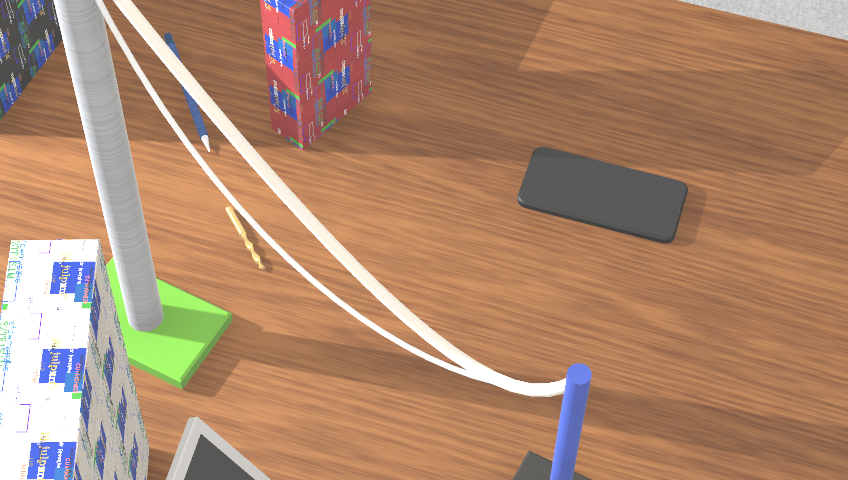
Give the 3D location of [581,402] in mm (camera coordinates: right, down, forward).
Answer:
(106, 109, 1120)

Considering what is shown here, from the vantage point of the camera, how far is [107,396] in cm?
111.2

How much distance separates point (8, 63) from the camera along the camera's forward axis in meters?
1.49

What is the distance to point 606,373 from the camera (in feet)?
4.46

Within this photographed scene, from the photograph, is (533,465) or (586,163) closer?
(533,465)

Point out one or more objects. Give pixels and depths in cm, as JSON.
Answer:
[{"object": "pen", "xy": [190, 102], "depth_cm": 151.5}]

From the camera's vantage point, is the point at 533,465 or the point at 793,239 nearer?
the point at 533,465

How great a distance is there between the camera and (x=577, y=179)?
1.47 m

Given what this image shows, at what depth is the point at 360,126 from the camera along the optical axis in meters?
1.51

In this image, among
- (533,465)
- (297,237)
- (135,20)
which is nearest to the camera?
(135,20)

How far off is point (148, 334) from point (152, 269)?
7.4 centimetres

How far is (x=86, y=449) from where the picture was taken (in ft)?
3.37

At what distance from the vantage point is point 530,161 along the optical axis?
1.48 metres

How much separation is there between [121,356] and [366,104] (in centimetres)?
43.8

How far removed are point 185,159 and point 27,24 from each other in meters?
0.19

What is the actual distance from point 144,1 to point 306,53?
26.9 centimetres

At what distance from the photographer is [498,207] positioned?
1.46m

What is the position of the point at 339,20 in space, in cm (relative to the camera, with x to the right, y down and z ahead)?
(-7.2, -18.6, 141.5)
